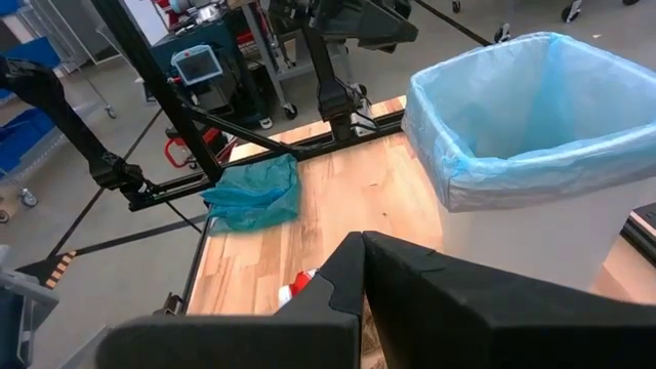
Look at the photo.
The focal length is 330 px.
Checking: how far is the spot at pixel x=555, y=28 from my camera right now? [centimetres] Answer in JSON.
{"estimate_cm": 261}
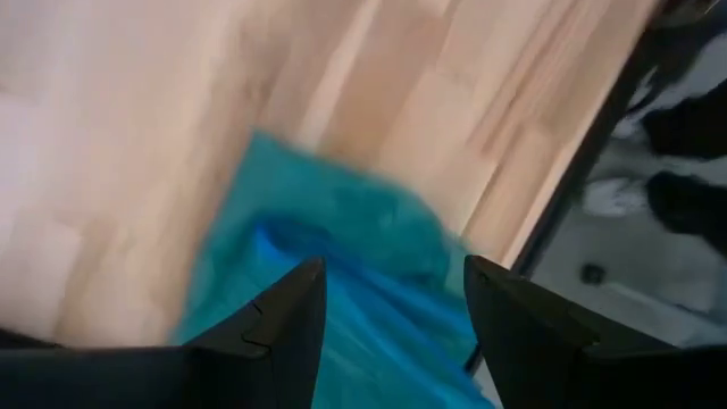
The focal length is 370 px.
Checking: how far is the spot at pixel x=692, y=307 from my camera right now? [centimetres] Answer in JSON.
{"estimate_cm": 118}
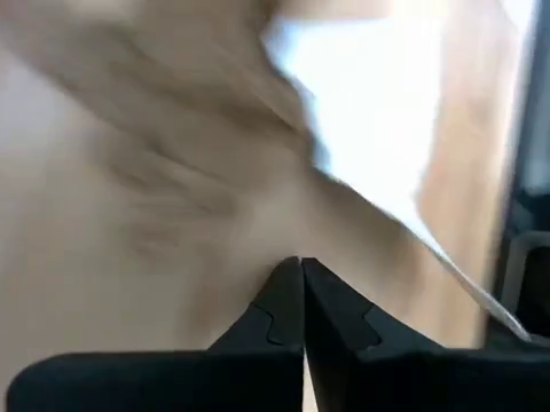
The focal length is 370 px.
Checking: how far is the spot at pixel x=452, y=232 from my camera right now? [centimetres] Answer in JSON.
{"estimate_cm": 16}
